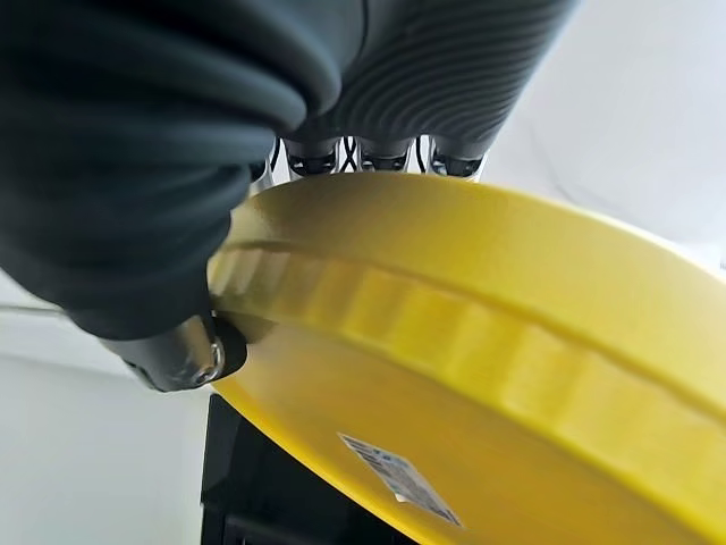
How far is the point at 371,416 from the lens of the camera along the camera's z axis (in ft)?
0.349

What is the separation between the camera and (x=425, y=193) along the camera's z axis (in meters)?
0.077

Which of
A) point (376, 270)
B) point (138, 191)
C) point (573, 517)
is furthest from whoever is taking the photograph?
point (573, 517)

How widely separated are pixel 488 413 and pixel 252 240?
0.221 feet

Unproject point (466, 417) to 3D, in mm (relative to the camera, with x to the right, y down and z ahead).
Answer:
(24, 25, 72)

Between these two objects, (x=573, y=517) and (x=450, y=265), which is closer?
(x=450, y=265)

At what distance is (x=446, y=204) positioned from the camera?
0.245 feet

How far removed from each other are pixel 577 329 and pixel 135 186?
7.3cm

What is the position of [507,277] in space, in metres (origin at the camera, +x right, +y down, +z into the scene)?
(0.030, -0.002, 0.066)

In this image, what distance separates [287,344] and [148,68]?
0.063 m

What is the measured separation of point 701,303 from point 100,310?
10.5 cm

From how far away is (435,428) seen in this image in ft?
0.290

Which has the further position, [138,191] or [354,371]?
[354,371]

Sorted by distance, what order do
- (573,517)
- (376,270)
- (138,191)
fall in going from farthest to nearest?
(573,517), (376,270), (138,191)

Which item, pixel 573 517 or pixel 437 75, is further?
pixel 573 517

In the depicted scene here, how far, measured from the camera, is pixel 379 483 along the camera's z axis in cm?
20.8

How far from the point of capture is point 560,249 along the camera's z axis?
0.067 metres

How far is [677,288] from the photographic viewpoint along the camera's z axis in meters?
0.062

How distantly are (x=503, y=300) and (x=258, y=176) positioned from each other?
0.188ft

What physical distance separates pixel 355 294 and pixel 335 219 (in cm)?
2.0

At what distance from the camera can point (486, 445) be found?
0.084 meters

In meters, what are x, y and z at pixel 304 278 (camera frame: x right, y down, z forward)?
(-0.010, -0.003, 0.080)

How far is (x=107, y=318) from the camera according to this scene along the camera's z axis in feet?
0.220
